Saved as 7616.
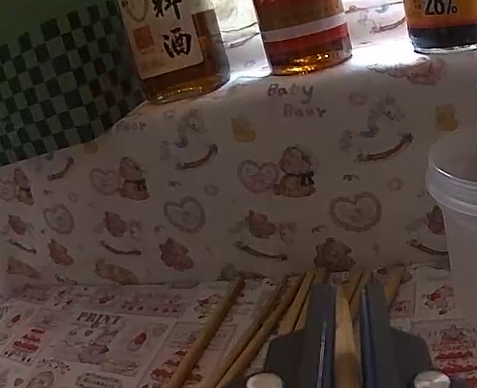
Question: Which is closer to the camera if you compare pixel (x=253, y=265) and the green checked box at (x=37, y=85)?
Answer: green checked box at (x=37, y=85)

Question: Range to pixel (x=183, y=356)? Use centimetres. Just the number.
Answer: 29.3

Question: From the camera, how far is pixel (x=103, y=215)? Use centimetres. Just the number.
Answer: 37.2

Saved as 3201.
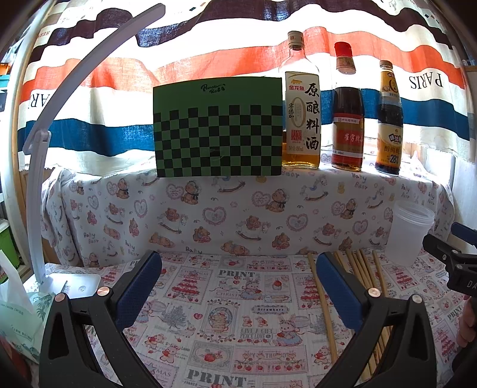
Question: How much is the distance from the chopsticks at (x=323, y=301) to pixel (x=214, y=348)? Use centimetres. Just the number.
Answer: 14.4

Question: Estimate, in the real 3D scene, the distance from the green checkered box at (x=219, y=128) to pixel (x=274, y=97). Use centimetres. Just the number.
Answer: 8.0

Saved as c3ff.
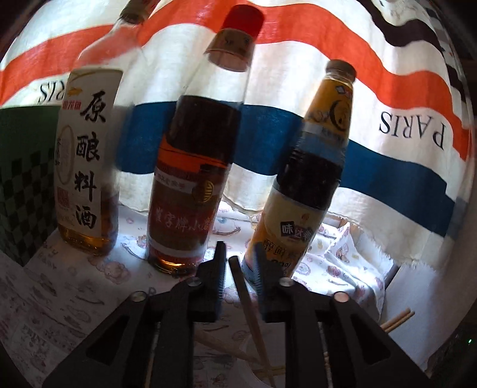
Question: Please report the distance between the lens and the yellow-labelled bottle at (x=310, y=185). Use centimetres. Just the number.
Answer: 14.2

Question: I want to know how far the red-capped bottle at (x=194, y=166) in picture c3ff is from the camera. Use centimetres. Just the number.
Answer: 12.5

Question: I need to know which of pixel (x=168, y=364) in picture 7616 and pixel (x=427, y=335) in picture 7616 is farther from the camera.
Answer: pixel (x=168, y=364) in picture 7616

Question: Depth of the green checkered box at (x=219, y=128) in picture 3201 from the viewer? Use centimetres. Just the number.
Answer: 21.7

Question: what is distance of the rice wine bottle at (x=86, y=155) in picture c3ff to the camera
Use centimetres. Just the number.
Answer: 9.9

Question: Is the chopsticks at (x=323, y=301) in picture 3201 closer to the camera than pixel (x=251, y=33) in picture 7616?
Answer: yes

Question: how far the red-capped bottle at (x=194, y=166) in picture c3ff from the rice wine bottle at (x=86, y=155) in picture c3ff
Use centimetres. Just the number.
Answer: 8.7

